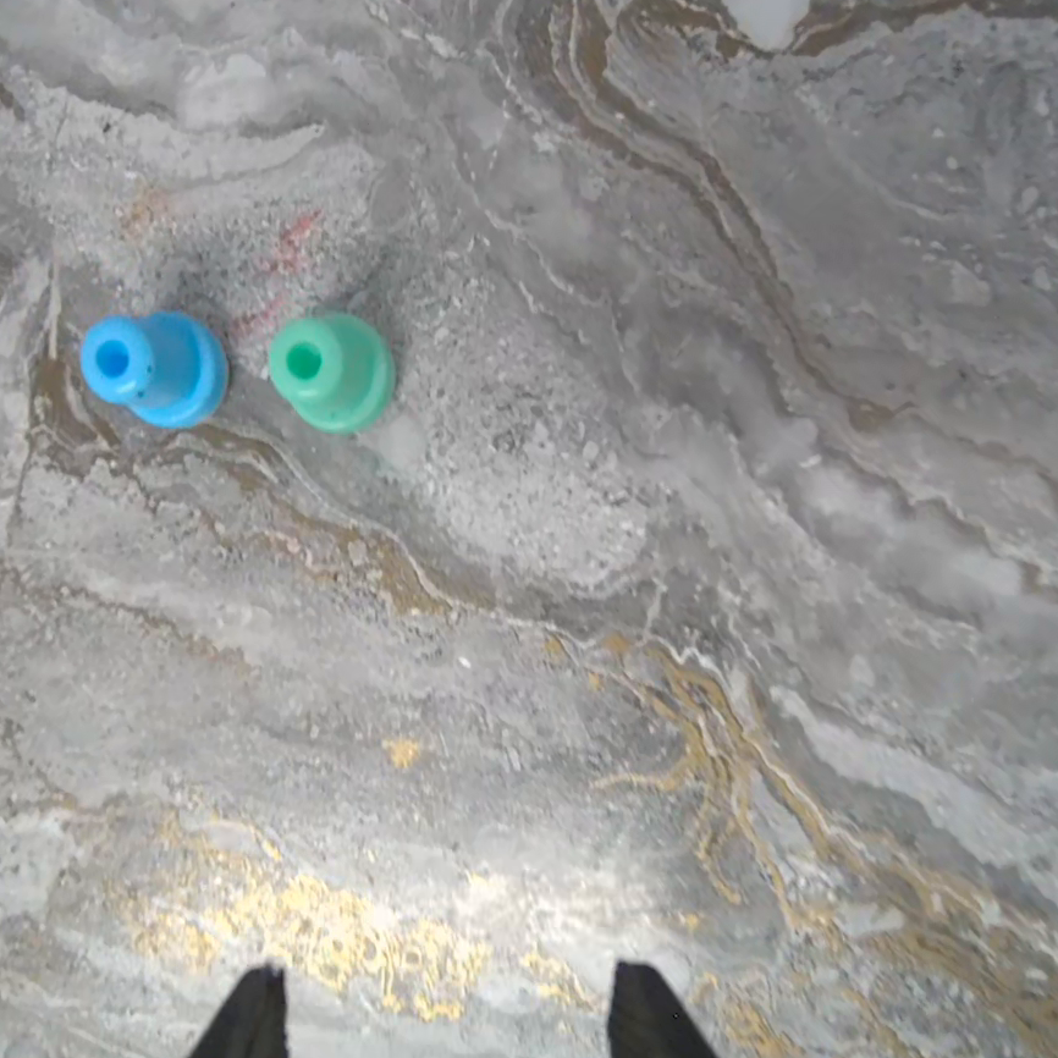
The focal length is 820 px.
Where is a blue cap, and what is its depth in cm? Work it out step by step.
Pixel: (153, 359)
Edges: (82, 370), (226, 370)
Size in pixels = 226 - 82 = 144 px
Actual size ≈ 3.3 cm
Distance = focal length * actual size / size in pixels = 820 * 3.3 / 144 = 18.8 cm
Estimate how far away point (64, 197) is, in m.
0.211
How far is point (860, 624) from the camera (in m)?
0.197
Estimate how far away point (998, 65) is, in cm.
18.2
